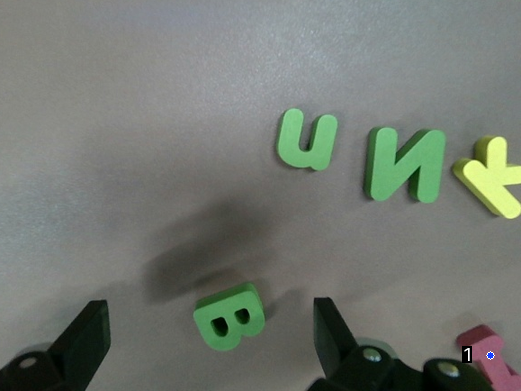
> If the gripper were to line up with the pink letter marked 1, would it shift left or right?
right
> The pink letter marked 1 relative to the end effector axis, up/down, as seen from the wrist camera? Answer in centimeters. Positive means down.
1.6
